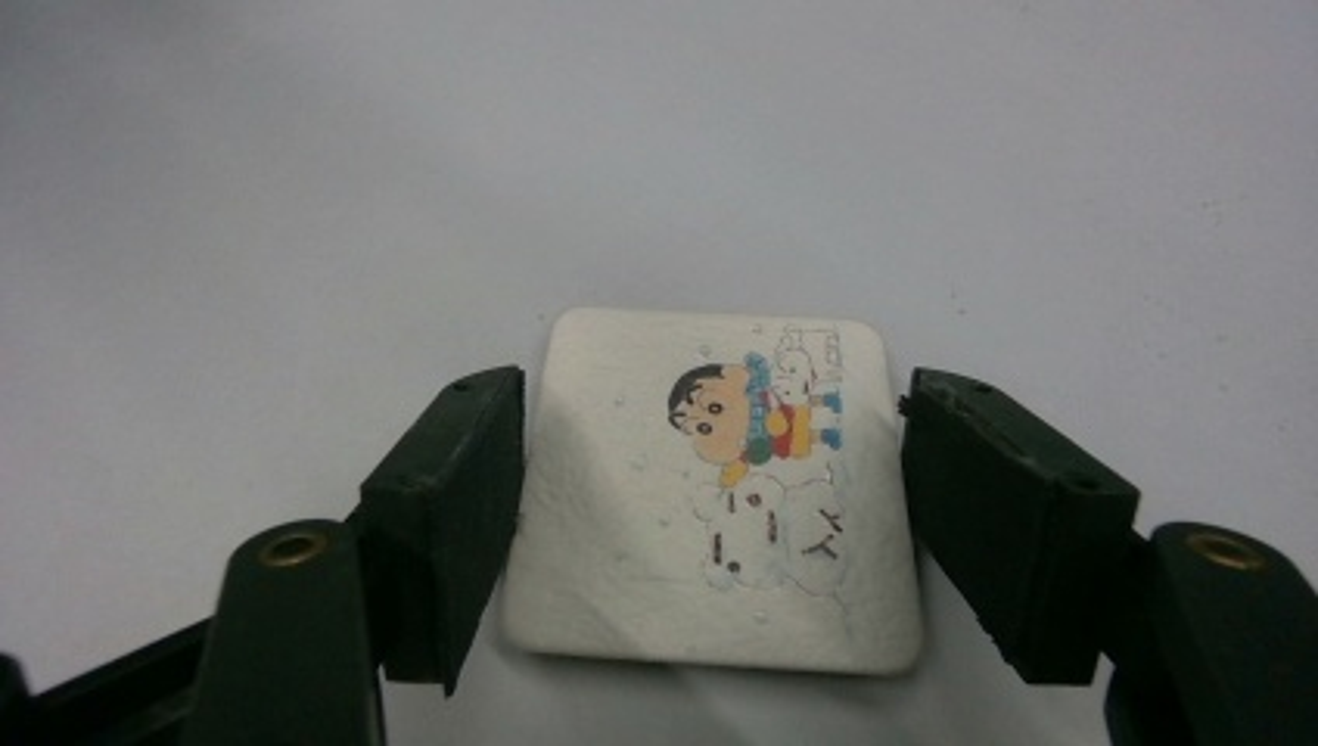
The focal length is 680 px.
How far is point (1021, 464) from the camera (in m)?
0.07
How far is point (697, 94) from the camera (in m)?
0.16
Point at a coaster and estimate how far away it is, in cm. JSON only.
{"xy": [710, 545], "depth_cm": 9.7}
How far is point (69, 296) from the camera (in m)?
0.13
